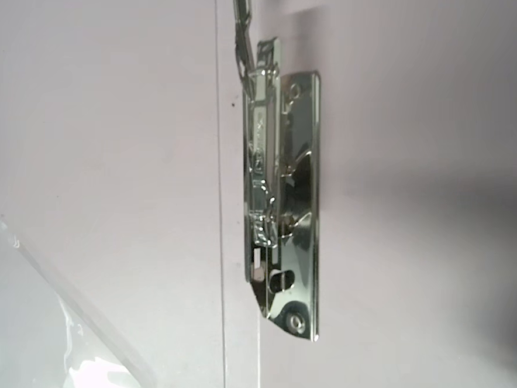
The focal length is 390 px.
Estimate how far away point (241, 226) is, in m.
0.167
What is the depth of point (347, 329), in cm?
14.3
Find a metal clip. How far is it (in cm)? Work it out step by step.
Pixel: (279, 115)
Opposite edges: (276, 38), (290, 333)
Size in the image = √((290 - 276)² + (333 - 38)²) = 295 px
Actual size ≈ 10.6 cm
Distance = focal length · actual size / size in the image = 390 · 10.6 / 295 = 14.0 cm
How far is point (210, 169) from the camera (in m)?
0.169
